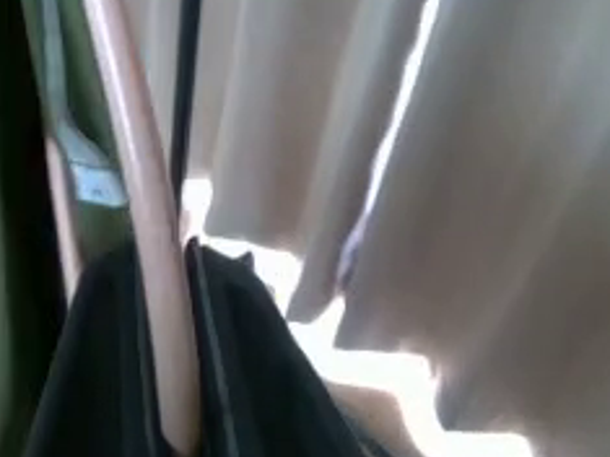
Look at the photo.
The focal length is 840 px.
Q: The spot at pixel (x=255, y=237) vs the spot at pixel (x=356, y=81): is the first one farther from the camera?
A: yep
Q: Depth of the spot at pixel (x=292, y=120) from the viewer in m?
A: 1.04
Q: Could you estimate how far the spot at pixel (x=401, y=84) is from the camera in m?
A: 0.92
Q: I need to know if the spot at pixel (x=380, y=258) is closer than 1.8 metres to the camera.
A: yep
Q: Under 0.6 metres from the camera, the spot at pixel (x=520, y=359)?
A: nope
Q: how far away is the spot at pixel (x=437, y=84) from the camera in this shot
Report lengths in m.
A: 0.90
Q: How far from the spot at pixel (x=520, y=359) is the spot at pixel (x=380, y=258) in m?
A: 0.21
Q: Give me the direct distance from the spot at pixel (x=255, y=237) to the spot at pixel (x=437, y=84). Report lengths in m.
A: 0.44
